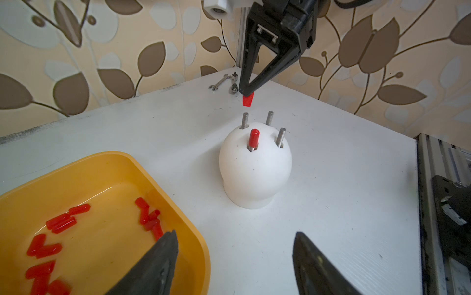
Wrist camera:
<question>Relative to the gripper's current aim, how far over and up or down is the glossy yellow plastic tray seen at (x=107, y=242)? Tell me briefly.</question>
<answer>I'd say 17.3 cm to the left and 11.9 cm down.</answer>
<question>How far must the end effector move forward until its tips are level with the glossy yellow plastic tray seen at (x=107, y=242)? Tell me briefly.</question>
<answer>8.1 cm or so.</answer>
